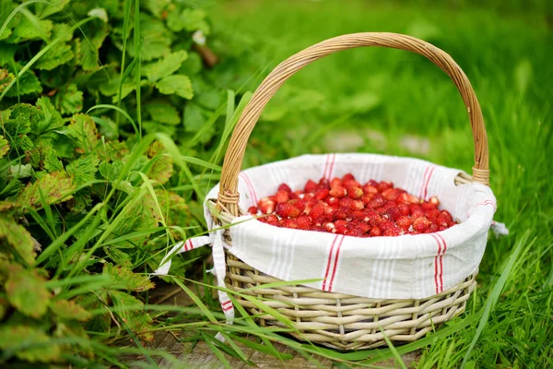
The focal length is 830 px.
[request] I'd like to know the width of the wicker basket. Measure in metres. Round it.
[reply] 0.24 m
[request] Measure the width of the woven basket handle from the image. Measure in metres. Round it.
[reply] 0.21 m
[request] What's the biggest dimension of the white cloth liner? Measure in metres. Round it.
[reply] 0.29 m
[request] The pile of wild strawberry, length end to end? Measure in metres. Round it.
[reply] 0.20 m
